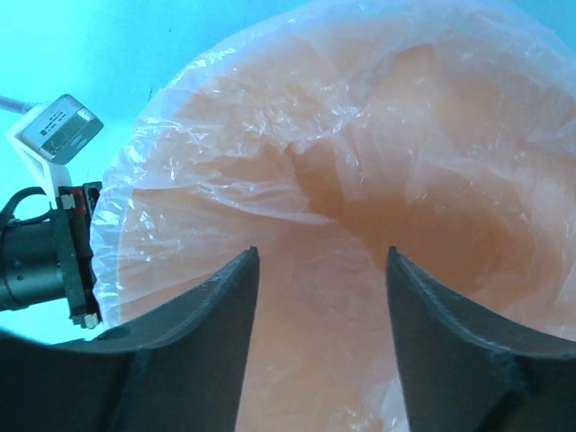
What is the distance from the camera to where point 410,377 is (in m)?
0.10

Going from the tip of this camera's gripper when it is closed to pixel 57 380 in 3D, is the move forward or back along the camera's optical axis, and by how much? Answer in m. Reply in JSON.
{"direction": "back", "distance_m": 0.105}

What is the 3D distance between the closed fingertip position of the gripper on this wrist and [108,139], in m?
0.45

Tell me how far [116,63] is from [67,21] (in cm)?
10.0

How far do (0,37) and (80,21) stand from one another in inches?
5.33

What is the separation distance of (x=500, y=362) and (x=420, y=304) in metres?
0.04

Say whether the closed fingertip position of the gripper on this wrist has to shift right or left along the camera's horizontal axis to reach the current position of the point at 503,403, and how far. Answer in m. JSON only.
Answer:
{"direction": "right", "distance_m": 0.018}

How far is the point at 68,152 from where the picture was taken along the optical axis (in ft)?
0.93

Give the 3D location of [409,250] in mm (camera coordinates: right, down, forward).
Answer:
(105, 30, 329)

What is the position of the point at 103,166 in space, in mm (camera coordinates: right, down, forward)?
(-231, -63, 513)

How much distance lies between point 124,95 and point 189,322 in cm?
49.0

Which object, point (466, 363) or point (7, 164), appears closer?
point (466, 363)

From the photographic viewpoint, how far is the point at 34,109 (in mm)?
274

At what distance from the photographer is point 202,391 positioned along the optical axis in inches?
3.19

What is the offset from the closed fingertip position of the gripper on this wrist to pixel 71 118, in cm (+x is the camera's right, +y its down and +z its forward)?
(-16.0, -8.4, 12.9)

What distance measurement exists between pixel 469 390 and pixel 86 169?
1.813ft

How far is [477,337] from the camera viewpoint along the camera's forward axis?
68mm

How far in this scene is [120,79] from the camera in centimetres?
50.5

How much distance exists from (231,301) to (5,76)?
0.63m

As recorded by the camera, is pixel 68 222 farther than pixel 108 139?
No

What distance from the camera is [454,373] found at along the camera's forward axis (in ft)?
0.23

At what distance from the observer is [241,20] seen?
0.45 m

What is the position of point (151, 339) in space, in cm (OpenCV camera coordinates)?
(-2.4, 2.2, 7.2)

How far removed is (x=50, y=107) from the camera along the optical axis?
0.27 metres

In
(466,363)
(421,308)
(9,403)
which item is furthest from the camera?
(421,308)

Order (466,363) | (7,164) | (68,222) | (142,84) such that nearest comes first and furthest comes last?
(466,363) < (68,222) < (142,84) < (7,164)

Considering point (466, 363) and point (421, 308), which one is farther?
point (421, 308)
